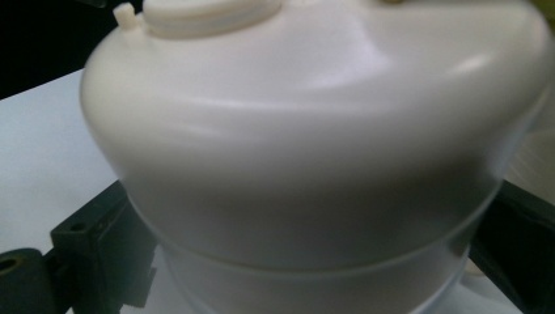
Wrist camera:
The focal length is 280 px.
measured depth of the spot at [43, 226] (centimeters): 17.0
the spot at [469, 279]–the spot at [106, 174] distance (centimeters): 21.9
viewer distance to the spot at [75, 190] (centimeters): 19.1
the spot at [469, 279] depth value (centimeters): 11.2
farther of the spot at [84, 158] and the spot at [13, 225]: spot at [84, 158]
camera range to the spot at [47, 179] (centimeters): 20.3
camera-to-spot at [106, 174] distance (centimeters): 20.0
